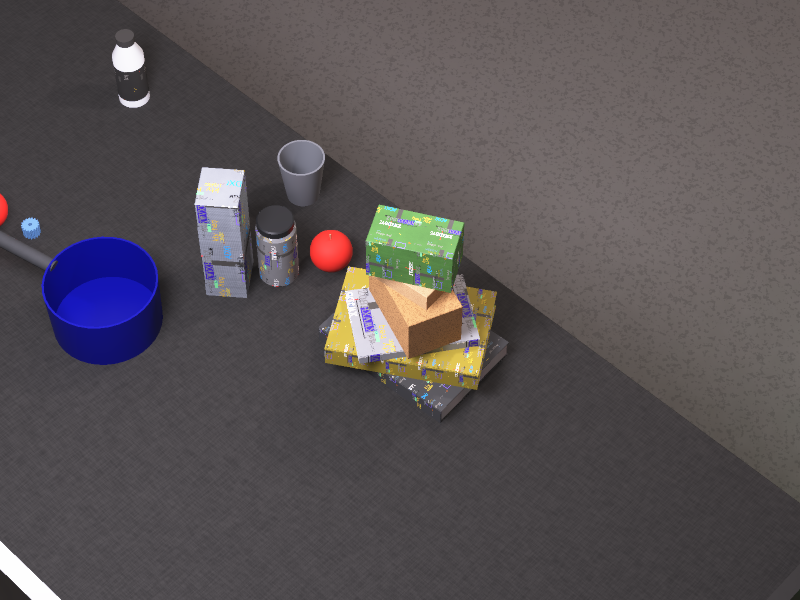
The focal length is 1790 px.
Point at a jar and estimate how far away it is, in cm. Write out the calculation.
Location: (277, 245)
Edge pixels: (257, 247), (296, 244)
Size in pixels = √((296 − 257)² + (247 − 244)²) = 39 px
Physical size ≈ 5.8 cm
Distance = focal length × physical size / size in pixels = 1790 × 5.8 / 39 = 266.2 cm
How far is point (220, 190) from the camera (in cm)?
257.3
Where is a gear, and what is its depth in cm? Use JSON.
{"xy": [31, 228], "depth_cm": 278.1}
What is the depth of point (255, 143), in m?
2.92
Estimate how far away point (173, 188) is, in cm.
285.7
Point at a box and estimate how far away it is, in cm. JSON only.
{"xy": [224, 232], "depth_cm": 260.2}
